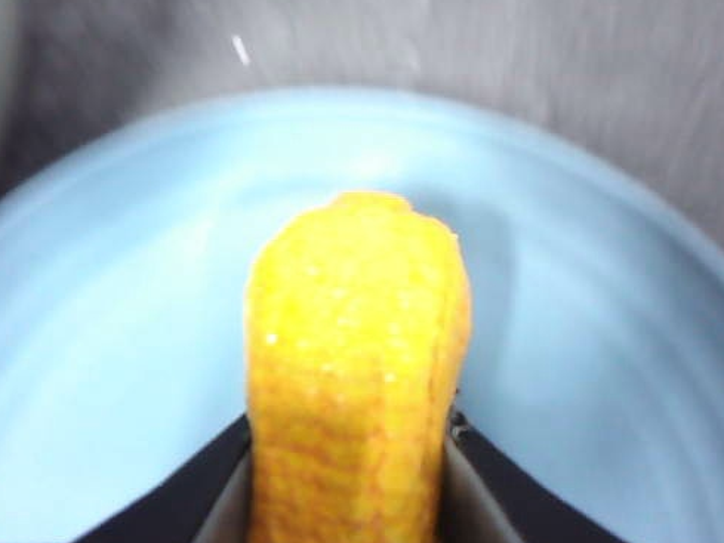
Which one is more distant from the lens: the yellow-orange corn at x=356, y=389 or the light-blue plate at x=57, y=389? the light-blue plate
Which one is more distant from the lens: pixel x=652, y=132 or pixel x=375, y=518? pixel x=652, y=132
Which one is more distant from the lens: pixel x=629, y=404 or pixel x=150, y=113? pixel x=150, y=113
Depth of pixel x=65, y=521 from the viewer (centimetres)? approximately 14.8 cm
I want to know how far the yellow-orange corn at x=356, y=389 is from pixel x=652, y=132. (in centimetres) approximately 10.4 cm
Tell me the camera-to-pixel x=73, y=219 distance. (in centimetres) approximately 15.3 cm
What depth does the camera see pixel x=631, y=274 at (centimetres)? approximately 13.7 cm
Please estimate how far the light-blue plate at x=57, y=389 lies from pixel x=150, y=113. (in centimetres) approximately 7.7 cm
